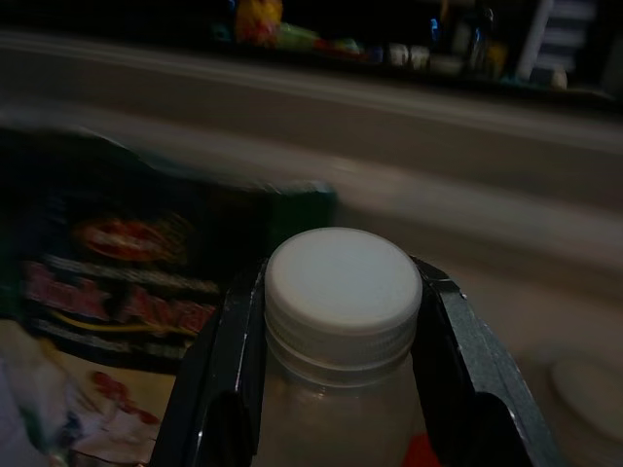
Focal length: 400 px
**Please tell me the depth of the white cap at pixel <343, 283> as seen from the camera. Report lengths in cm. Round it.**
8

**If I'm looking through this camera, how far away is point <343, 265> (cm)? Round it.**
9

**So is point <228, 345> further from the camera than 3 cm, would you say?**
Yes.

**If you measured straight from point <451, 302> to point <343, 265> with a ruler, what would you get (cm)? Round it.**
2

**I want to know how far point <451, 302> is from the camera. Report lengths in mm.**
78

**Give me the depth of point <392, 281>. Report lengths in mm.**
84

